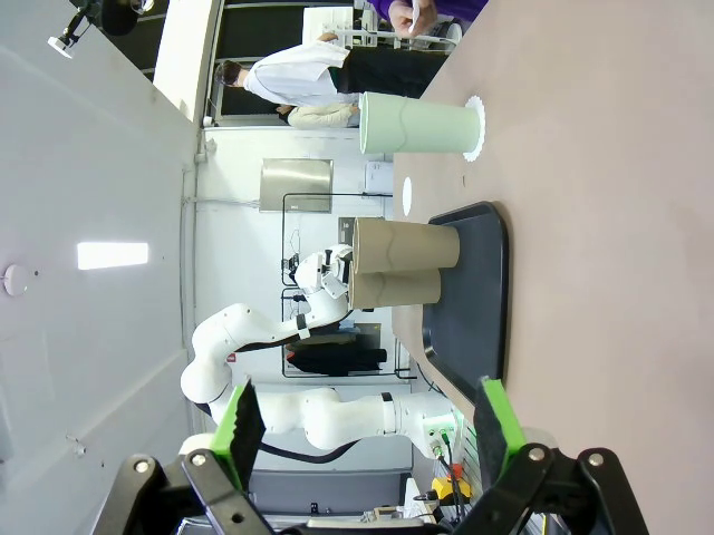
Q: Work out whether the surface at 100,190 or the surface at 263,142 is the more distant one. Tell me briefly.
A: Looks like the surface at 263,142.
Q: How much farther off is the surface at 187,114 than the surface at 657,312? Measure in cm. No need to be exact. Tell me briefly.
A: 351 cm more distance.
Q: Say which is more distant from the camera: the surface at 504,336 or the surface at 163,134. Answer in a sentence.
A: The surface at 163,134 is the farther one.
